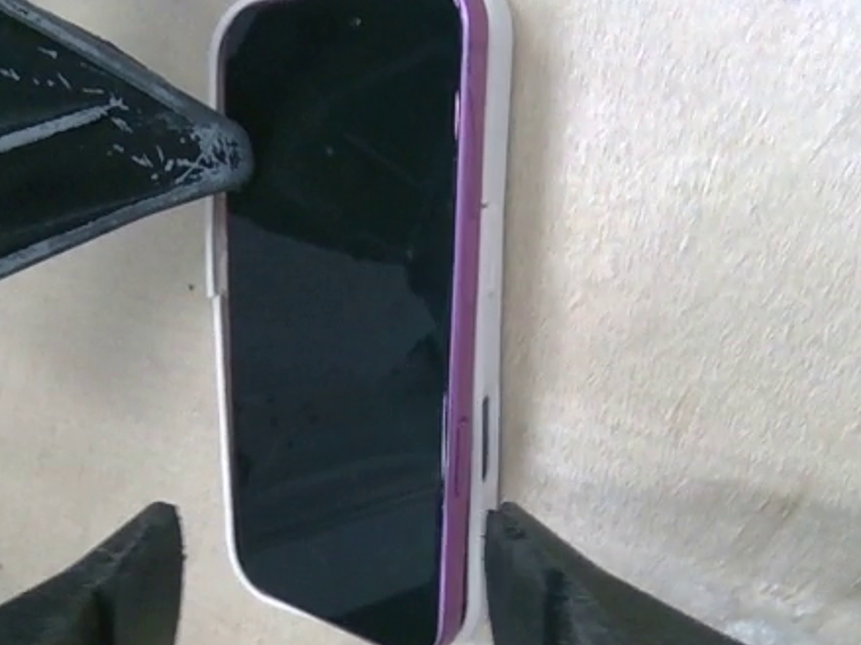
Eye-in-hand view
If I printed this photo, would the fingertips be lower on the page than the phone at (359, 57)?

Yes.

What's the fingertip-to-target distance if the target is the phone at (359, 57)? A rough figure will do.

Something like 4 in.

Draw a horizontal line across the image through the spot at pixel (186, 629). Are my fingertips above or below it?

In the image, the fingertips are above the spot at pixel (186, 629).

